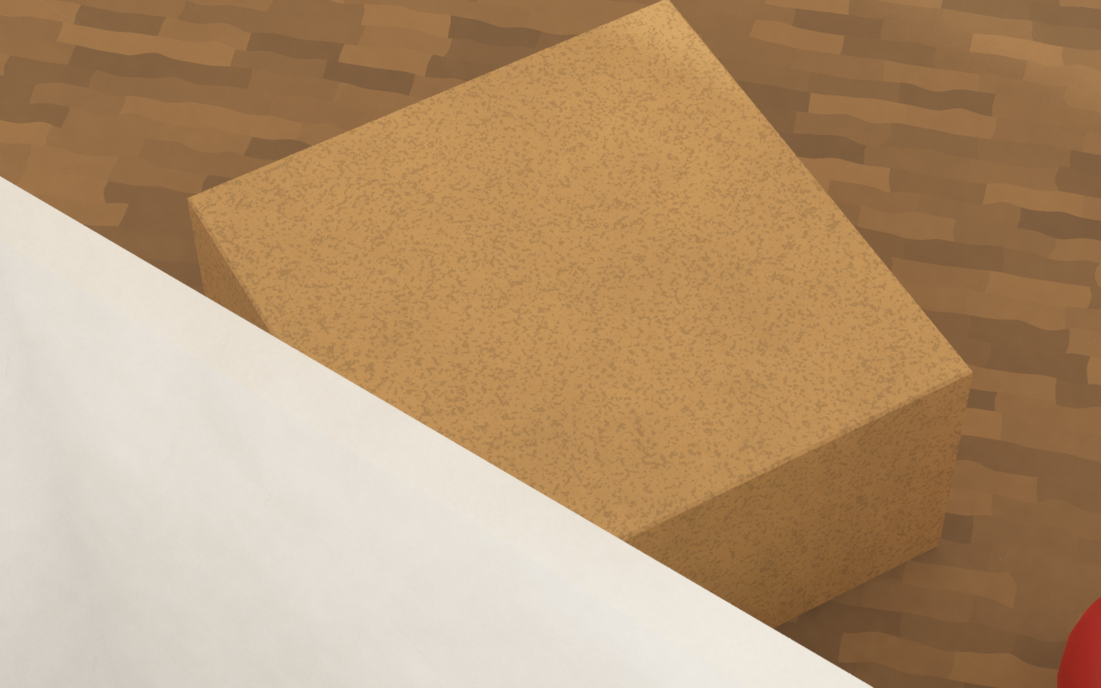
Prompt: In this picture, how far from the camera is the point at (765, 243)? Round it.
Response: The depth is 26 in.

Prompt: How far off is the point at (249, 630) from whoever took this picture? Round it.
Response: It's 22 in away.

Prompt: distance from camera to the box located at (618, 310)? Round it.
Response: Maybe 26 in.

Prompt: How far away does the point at (198, 572) sit from the point where this was shot? Round it.
Response: 21 in from the camera.

Prompt: What's the distance from my viewpoint to the point at (426, 3)? Round it.
Response: 33 in or so.

